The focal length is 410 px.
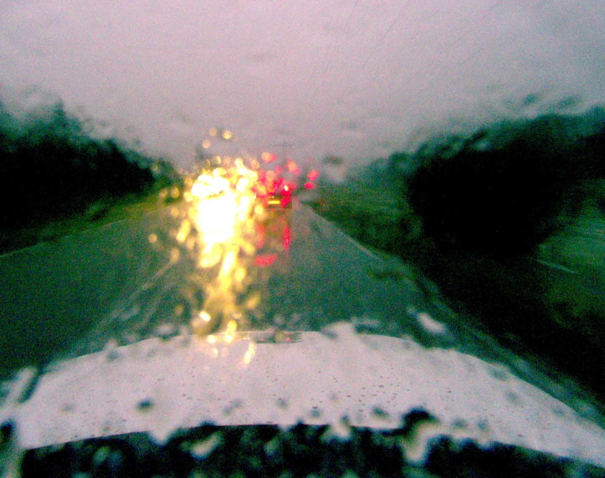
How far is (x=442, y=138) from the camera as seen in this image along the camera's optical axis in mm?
11758

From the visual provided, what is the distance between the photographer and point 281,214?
680 inches

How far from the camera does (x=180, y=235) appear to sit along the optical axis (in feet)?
36.6

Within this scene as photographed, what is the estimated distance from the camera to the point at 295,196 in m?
17.2

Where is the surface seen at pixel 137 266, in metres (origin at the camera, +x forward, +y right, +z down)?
(7.29, -3.00, 0.48)

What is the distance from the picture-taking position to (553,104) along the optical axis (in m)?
8.46

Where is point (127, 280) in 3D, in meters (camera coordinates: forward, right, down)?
(6.24, -2.73, 0.63)

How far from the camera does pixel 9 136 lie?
14483 millimetres

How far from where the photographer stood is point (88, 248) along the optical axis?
9.05m

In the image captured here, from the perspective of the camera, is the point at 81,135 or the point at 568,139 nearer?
the point at 568,139

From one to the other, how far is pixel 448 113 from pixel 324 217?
598 centimetres

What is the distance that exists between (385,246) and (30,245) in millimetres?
8537

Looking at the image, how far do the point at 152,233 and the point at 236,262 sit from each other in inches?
197

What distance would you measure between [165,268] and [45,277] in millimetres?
1899

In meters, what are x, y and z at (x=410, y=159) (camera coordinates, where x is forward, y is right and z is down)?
(14.17, 3.66, -2.73)

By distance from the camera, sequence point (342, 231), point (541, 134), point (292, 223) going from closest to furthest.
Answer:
point (541, 134)
point (342, 231)
point (292, 223)

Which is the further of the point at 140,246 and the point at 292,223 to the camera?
the point at 292,223

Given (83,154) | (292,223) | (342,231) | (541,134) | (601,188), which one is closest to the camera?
(601,188)

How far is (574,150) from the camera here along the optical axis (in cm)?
857

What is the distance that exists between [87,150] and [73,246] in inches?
688

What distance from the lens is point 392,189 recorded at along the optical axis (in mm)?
14474

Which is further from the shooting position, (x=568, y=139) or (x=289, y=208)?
(x=289, y=208)

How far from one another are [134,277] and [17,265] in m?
2.82
